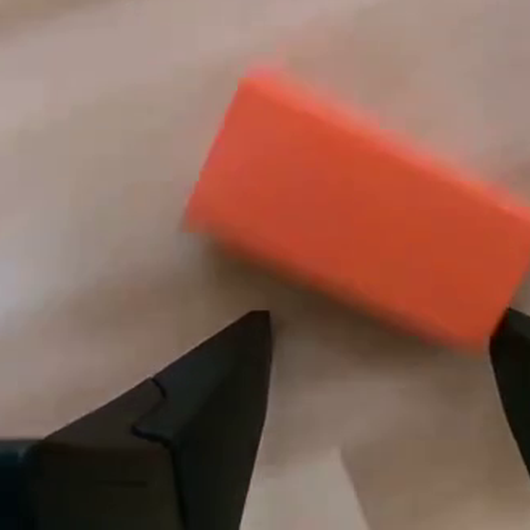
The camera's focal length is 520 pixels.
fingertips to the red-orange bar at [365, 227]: 1 in
